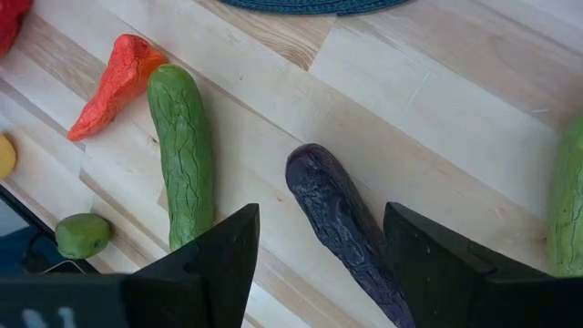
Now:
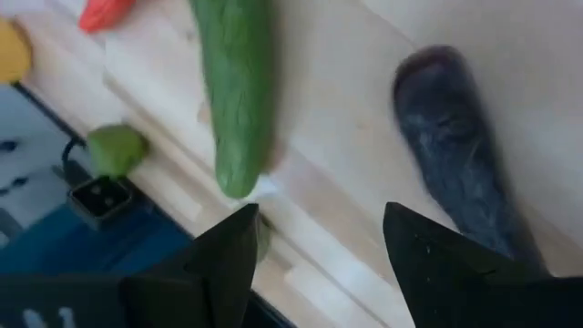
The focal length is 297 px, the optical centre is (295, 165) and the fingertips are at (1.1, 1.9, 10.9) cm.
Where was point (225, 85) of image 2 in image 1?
[177, 174]
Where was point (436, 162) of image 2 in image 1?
[318, 217]
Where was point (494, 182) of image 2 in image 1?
[356, 228]
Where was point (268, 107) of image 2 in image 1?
[209, 189]
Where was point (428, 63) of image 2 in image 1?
[301, 154]
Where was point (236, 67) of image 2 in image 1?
[185, 162]
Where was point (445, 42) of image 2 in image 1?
[316, 141]
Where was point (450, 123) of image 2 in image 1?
[319, 189]
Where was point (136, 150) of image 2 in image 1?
[102, 234]
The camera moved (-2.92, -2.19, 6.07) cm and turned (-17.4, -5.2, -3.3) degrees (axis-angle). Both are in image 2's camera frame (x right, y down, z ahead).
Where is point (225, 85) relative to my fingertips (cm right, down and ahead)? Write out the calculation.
Same point in image 1: (177, 174)
Lens distortion: small, but the parallax is too slight for a reliable depth
Depth by eye ≈ 15.7 cm
Right of the camera = (x − centre x) × depth ÷ focal length = (225 − 295) × 15.7 ÷ 297 = -3.7 cm
Down from the camera = (y − centre y) × depth ÷ focal length = (85 − 165) × 15.7 ÷ 297 = -4.2 cm
Offset = (right, down, depth) − fingertips = (-3.7, -4.2, 15.7) − (1.1, 1.9, 10.9) = (-4.8, -6.1, 4.8) cm
Between the fingers? no
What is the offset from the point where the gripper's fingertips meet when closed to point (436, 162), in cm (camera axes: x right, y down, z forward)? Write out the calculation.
Same point in image 1: (318, 217)
Lens distortion: small
With the camera's turn undone = (318, 217) rotated by (17.4, 5.2, 3.3) degrees = (345, 128)
Disparity in x = 345 − 436 = -91 px
Pixels from centre = 345 − 295 = 50 px
Depth = (focal length × move right − pixels from centre × move ahead) ÷ disparity = (297 × (-2.92) − 50 × 6.07) ÷ (-91) = (-867.24 − 303.5) ÷ (-91) = -1170.74 ÷ (-91) = 12.9 cm
Right of the camera = (x − centre x) × depth ÷ focal length = (436 − 295) × 12.9 ÷ 297 = 6.1 cm
Down from the camera = (y − centre y) × depth ÷ focal length = (162 − 165) × 12.9 ÷ 297 = -0.1 cm
Offset = (right, down, depth) − fingertips = (6.1, -0.1, 12.9) − (1.1, 1.9, 10.9) = (5.0, -2.0, 2.0) cm
Between the fingers? no
